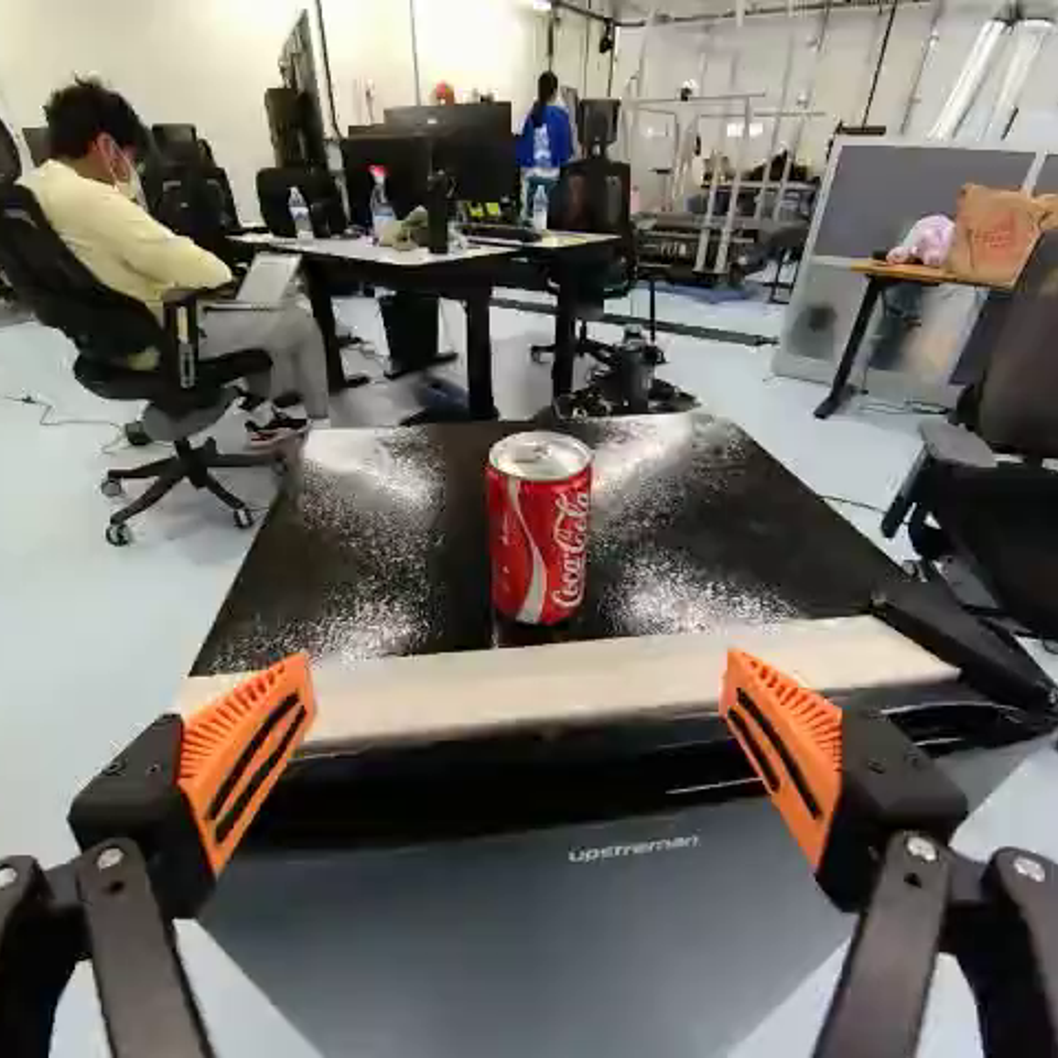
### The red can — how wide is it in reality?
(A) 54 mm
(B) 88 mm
A

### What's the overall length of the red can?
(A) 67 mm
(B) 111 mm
B

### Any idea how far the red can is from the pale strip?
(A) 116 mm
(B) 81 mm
B

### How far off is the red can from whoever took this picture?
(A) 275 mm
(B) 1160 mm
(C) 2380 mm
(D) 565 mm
A

